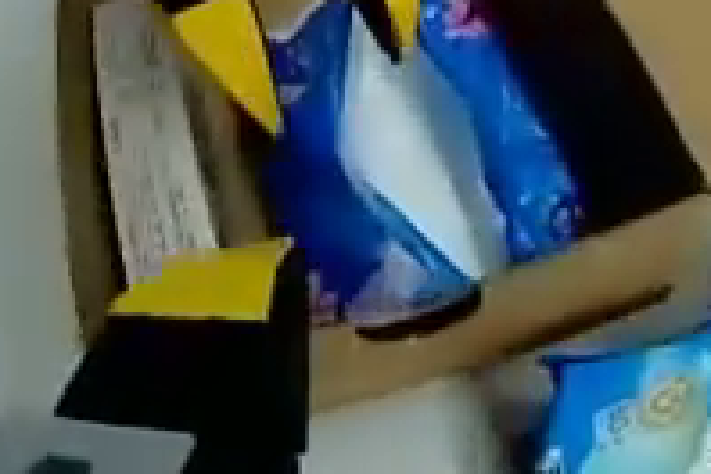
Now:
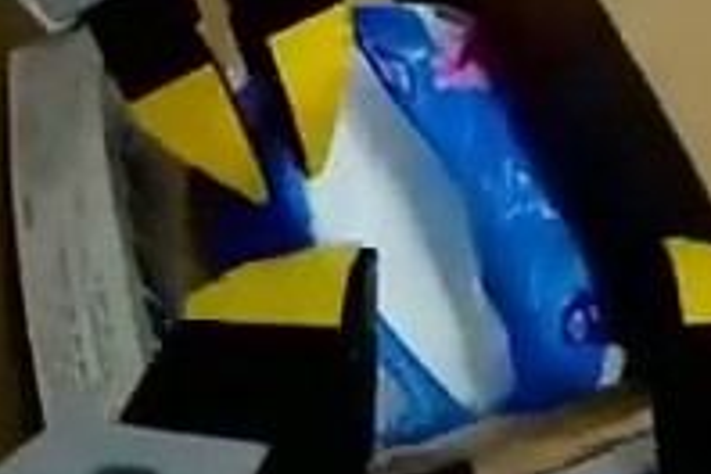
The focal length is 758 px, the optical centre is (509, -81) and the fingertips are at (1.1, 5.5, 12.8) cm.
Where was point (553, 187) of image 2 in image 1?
[543, 114]
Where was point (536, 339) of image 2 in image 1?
[529, 230]
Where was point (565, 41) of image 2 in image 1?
[555, 0]
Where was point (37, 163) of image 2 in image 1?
[122, 91]
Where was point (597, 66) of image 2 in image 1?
[583, 21]
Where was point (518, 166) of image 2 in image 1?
[515, 97]
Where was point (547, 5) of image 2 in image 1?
out of view
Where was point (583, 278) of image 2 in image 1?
[567, 184]
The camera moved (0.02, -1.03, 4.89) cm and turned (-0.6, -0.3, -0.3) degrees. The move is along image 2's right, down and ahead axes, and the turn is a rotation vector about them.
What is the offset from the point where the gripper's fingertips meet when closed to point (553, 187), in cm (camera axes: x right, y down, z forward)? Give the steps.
In image 1: (543, 114)
Lens distortion: too large to triangulate
Depth by eye ≈ 18.9 cm
Right of the camera ≈ 1.1 cm
Down from the camera ≈ 7.0 cm
From the fingertips = (right, down, depth) - fingertips = (1.1, 7.0, 18.9) - (1.1, 5.5, 12.8) = (0.0, 1.5, 6.1) cm
Between the fingers? no
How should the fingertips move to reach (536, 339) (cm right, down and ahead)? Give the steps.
In image 1: (529, 230)
Lens distortion: too large to triangulate
Depth by eye ≈ 15.3 cm
Right of the camera ≈ 0.6 cm
Down from the camera ≈ 9.5 cm
From the fingertips = (right, down, depth) - fingertips = (0.6, 9.5, 15.3) - (1.1, 5.5, 12.8) = (-0.5, 4.0, 2.5) cm
Between the fingers? no
